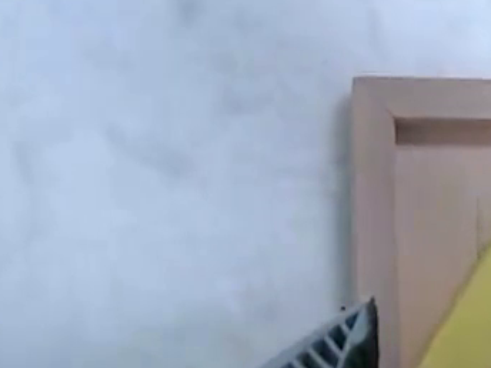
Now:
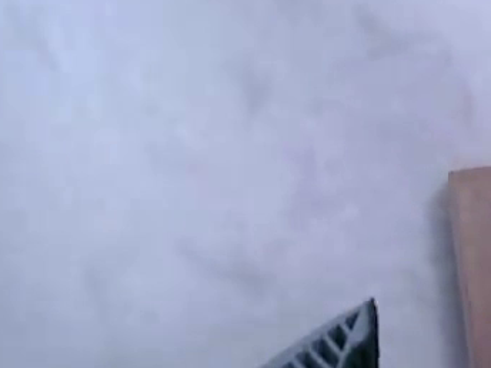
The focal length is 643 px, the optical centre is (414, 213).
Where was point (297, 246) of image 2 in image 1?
[212, 136]
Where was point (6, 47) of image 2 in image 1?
out of view
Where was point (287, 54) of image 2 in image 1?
out of view
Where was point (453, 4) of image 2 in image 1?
out of view
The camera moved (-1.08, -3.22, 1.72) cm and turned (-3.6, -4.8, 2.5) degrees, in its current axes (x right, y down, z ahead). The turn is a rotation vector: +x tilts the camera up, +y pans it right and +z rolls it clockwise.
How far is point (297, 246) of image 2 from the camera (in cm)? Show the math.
Same point in image 1: (212, 136)
Lens distortion: small
Corrected for the turn = (212, 136) rotated by (3.6, 4.8, -2.5) degrees = (264, 105)
Disparity in y = 105 - 246 = -141 px
Pixels from centre = 105 - 213 = -108 px
Depth = (focal length * move down - pixels from centre * move ahead) / disparity = (643 * (-3.22) - (-108) * 1.72) / (-141) = (-2070.46 - (-185.76)) / (-141) = -1884.7 / (-141) = 13.4 cm
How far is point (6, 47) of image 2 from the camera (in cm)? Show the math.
Same point in image 1: out of view, so can't triangulate
Estimated depth: about 13.6 cm
